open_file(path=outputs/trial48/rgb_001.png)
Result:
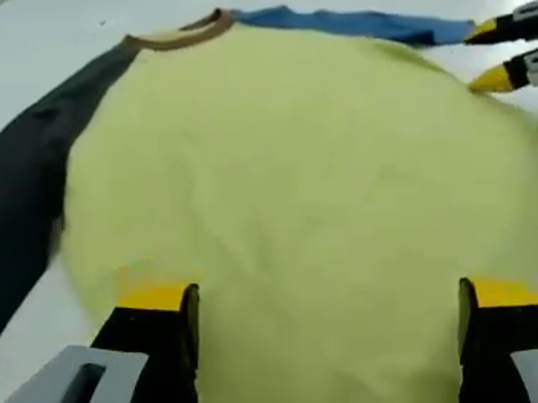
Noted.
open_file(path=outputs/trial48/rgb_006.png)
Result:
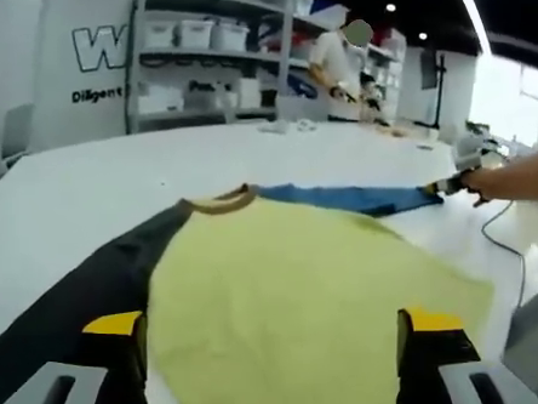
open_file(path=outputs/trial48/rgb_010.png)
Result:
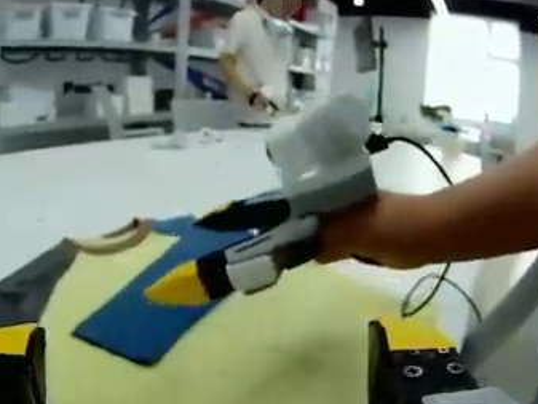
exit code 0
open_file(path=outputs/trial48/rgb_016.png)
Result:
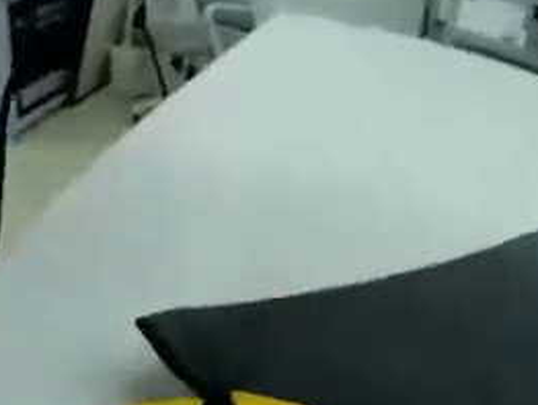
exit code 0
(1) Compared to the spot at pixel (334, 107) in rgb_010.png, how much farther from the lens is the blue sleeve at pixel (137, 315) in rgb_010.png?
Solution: 0.095 metres
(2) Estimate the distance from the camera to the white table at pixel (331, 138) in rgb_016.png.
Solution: 0.362 metres
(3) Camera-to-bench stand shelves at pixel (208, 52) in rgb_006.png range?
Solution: 1.887 metres
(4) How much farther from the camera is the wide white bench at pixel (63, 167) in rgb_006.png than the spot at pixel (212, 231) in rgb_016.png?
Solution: 0.311 metres
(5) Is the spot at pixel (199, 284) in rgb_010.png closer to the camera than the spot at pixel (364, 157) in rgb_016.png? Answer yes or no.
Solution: yes
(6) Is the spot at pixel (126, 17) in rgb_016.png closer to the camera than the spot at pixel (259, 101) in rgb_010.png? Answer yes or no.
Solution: no
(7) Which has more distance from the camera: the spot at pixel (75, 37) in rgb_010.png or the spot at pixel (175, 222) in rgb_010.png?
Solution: the spot at pixel (75, 37) in rgb_010.png
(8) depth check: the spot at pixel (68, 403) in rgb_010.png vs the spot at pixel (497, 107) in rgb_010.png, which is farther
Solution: the spot at pixel (497, 107) in rgb_010.png
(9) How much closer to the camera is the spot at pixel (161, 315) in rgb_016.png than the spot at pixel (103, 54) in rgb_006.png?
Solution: 1.612 metres
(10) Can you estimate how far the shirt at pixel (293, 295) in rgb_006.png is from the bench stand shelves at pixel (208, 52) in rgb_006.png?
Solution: 2.192 metres
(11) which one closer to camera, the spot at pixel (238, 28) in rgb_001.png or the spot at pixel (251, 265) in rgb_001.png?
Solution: the spot at pixel (251, 265) in rgb_001.png
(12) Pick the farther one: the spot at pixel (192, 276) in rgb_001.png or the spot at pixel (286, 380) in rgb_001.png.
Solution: the spot at pixel (192, 276) in rgb_001.png
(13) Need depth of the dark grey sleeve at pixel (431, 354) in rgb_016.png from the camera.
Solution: 0.178 metres
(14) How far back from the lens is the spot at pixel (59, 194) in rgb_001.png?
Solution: 0.161 metres
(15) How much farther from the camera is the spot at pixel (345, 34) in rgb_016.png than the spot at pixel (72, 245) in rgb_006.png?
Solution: 0.562 metres
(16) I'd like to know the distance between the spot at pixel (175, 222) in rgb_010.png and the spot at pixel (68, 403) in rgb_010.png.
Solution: 0.356 metres
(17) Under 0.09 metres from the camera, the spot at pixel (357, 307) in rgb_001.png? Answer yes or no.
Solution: no
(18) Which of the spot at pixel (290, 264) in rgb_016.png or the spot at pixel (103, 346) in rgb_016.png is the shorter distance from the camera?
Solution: the spot at pixel (103, 346) in rgb_016.png
